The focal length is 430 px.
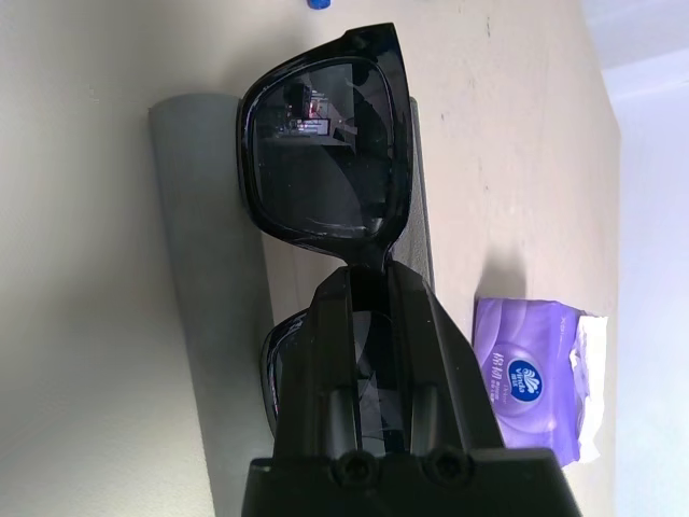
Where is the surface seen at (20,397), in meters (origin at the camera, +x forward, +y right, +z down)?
(0.117, -0.090, 0.039)

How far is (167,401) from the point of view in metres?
0.149

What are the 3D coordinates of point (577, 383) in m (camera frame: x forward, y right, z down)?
(0.313, 0.176, 0.093)

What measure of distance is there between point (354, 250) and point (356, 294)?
0.043ft

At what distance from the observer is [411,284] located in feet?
0.375

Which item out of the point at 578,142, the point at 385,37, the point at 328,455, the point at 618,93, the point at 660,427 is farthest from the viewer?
the point at 618,93

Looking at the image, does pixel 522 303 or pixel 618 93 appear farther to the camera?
pixel 618 93

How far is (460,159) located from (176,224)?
246mm

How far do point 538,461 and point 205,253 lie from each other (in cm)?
11.3

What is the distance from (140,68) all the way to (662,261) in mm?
1053

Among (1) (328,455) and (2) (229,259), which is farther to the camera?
(2) (229,259)

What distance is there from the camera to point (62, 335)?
4.94 inches

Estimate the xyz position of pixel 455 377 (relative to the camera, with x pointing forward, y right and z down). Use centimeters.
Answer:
(8.6, 2.3, 2.4)

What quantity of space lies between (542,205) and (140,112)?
45.2cm

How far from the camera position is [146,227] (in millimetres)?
146

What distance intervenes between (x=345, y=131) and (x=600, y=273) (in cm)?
75.6

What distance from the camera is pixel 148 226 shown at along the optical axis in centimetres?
14.6

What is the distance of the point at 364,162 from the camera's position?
0.127 metres

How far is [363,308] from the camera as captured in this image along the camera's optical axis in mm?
125

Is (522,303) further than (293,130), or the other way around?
(522,303)

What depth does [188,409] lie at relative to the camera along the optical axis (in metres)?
0.155

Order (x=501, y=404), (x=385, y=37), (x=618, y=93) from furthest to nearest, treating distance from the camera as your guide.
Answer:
(x=618, y=93), (x=501, y=404), (x=385, y=37)

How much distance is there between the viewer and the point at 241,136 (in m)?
0.133
